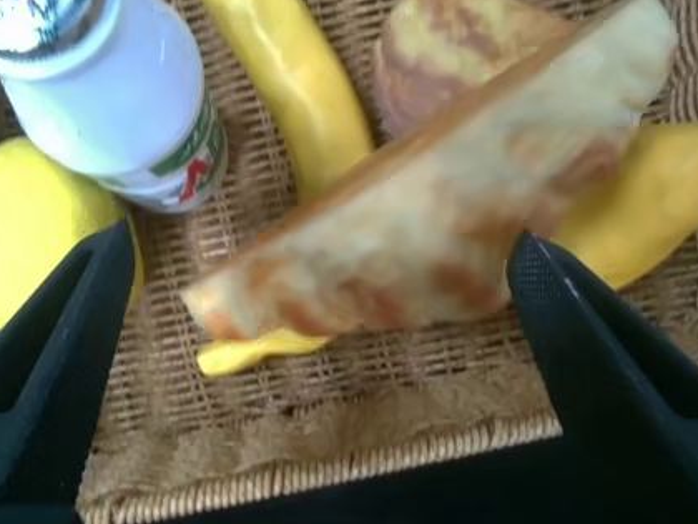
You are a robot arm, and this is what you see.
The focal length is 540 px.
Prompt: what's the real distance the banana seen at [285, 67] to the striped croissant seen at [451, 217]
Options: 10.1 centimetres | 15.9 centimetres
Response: 10.1 centimetres

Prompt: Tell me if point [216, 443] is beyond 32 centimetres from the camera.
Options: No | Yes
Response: No

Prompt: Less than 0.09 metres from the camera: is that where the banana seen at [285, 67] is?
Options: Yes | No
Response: No

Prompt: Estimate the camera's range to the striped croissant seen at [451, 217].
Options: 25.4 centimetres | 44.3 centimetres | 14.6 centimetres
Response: 14.6 centimetres

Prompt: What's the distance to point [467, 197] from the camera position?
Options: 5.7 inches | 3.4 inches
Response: 5.7 inches

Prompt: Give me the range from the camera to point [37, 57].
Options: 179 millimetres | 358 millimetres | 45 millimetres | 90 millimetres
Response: 90 millimetres

